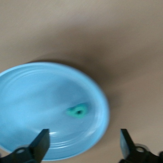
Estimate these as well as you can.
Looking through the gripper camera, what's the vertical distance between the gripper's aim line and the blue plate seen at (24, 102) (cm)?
2.7 up
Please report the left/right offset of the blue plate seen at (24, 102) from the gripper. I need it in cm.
10.2 left
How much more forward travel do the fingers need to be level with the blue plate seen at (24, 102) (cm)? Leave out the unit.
5.1
